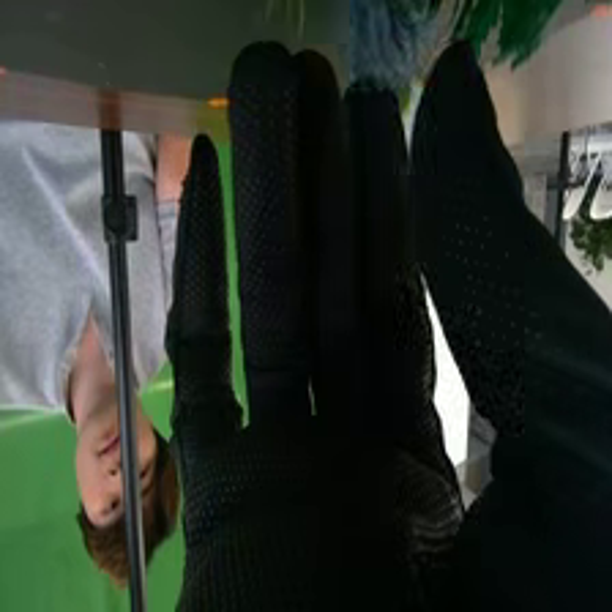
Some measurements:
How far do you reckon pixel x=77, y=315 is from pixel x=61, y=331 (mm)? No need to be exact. 36
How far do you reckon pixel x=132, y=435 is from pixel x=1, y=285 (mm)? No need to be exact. 494
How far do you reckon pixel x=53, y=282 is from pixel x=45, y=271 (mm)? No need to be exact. 18
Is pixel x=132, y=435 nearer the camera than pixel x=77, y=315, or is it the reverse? pixel x=132, y=435
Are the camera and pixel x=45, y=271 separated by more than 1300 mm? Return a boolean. false
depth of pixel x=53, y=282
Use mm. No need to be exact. 627
